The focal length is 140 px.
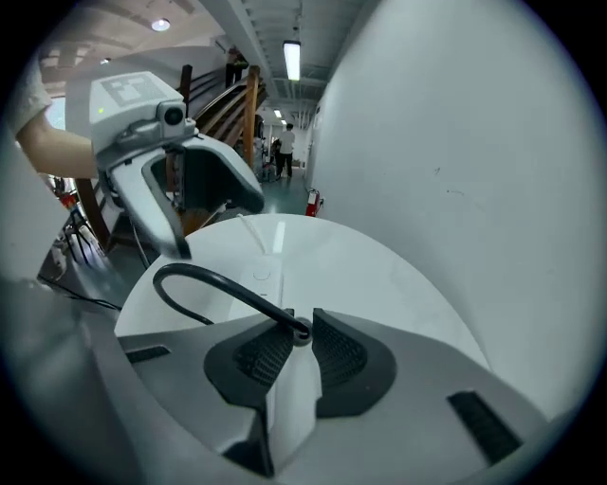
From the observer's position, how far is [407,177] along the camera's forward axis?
0.374m

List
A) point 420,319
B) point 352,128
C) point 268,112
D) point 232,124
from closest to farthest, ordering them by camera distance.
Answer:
point 420,319
point 352,128
point 232,124
point 268,112

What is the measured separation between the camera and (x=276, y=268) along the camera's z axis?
19.4cm

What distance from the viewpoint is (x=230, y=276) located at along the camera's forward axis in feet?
0.675

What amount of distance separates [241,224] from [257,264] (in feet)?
0.572

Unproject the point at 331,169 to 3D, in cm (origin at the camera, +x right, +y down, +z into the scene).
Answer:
(26.8, -70.6, 130.7)

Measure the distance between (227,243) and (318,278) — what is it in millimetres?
190

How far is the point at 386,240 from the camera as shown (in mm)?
479

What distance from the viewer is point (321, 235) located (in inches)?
13.08

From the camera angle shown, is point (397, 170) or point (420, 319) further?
point (397, 170)

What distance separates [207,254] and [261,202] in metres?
0.190

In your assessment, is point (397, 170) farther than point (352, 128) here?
No

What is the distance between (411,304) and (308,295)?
172mm

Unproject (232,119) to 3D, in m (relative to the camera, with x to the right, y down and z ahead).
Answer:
(-0.920, -1.566, 1.407)

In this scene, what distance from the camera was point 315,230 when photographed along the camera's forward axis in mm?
345

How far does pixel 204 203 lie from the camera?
0.433 ft

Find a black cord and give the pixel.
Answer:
(204, 279)

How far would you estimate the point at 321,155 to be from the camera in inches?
70.36
